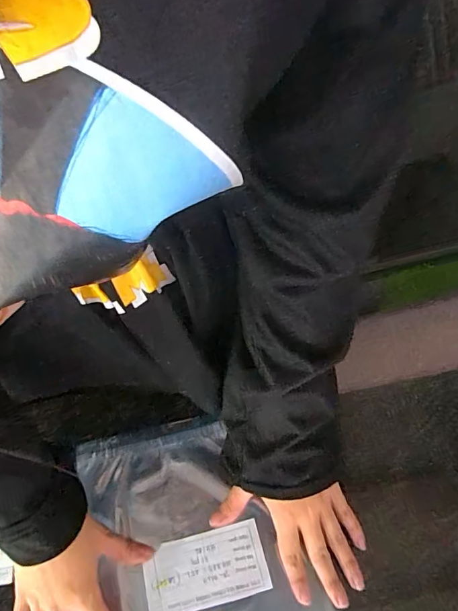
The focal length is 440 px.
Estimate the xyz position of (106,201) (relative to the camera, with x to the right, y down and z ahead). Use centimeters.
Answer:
(-3.9, -3.2, 13.9)

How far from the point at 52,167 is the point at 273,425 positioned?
27.7 cm

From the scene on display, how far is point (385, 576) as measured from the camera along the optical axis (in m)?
0.366

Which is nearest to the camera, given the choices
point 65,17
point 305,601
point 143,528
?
point 65,17

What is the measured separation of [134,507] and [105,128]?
1.202ft

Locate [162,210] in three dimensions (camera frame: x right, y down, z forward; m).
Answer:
(-0.022, -0.030, 0.144)

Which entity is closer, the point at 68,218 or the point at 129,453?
the point at 68,218

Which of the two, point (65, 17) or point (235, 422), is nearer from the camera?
point (65, 17)

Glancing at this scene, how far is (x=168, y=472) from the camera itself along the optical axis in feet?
1.361

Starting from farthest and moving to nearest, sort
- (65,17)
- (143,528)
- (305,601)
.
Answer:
(143,528) → (305,601) → (65,17)

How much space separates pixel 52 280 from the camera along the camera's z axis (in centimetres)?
15.4

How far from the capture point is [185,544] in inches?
14.98

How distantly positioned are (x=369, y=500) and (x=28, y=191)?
382 mm

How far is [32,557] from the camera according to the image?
31.6 centimetres

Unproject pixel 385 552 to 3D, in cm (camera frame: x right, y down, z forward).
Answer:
(13.5, 21.5, 37.5)

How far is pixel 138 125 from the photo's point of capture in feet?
0.426

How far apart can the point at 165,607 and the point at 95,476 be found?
0.132m

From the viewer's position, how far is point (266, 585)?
0.361 meters

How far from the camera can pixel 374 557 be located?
0.372m

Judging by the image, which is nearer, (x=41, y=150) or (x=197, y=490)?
(x=41, y=150)

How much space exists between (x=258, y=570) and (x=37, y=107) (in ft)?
1.246

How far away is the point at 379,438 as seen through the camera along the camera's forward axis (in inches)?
16.75
